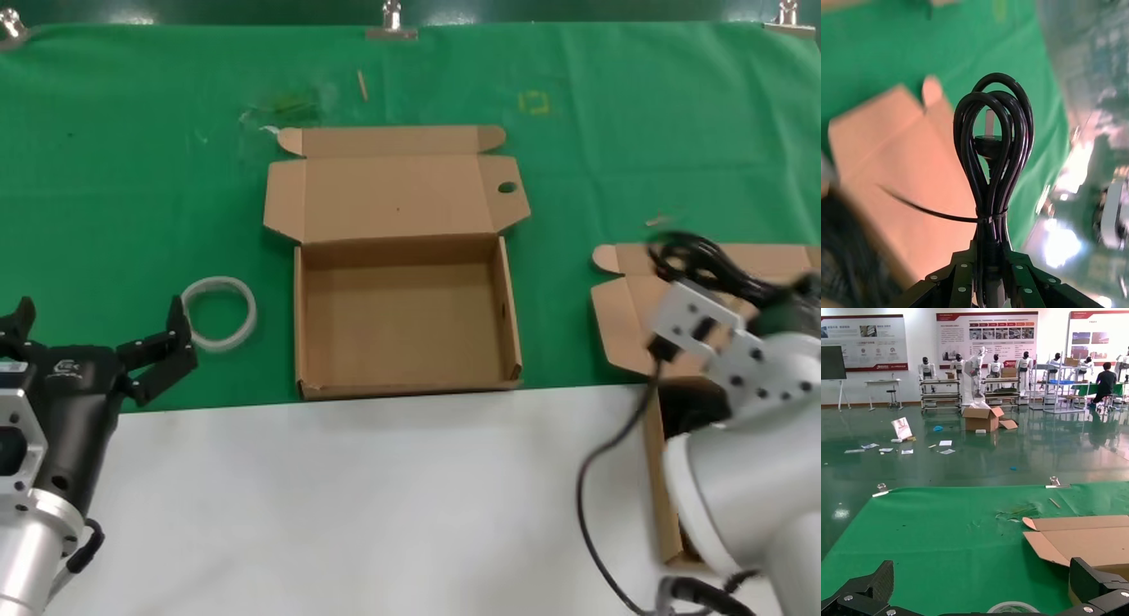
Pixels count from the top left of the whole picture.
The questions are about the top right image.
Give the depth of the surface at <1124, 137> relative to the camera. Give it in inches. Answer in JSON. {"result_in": 184.0}
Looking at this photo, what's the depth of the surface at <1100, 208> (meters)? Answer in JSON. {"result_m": 3.515}
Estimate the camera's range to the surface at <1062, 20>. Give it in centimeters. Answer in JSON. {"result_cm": 277.1}
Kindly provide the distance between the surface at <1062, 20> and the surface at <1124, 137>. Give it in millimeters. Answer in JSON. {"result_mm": 2893}
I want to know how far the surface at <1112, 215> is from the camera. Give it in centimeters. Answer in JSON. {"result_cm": 333.0}
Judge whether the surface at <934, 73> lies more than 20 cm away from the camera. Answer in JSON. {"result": true}
